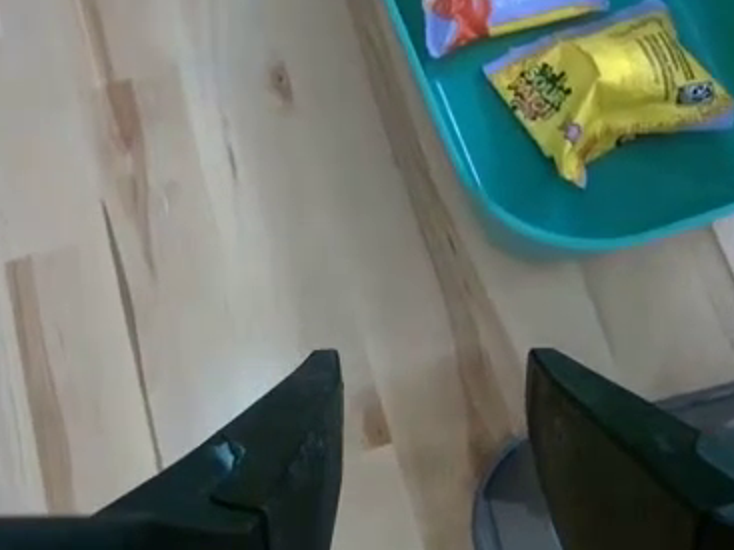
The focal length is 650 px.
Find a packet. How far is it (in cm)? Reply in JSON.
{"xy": [599, 87], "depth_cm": 23.3}
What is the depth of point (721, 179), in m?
0.249
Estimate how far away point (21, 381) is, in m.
0.250
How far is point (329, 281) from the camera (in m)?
0.255
